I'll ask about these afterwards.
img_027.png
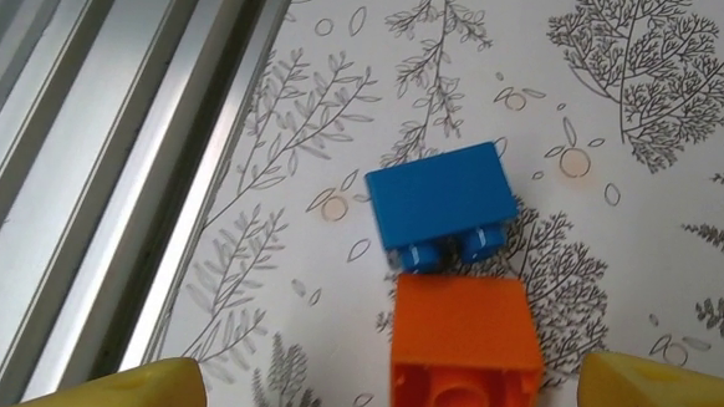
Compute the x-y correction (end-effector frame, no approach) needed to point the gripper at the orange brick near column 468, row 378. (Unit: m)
0.017 m to the right / 0.010 m down
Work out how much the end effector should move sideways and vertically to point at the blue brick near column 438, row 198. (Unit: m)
0.011 m to the right / 0.024 m up
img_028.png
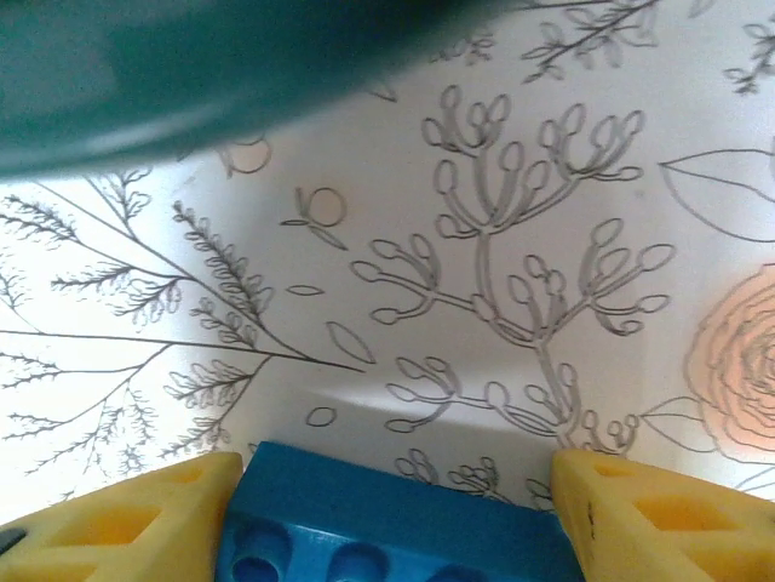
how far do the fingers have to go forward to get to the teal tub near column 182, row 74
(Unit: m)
About 0.016 m
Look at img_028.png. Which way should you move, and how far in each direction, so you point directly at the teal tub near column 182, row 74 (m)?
0.035 m to the left / 0.071 m up
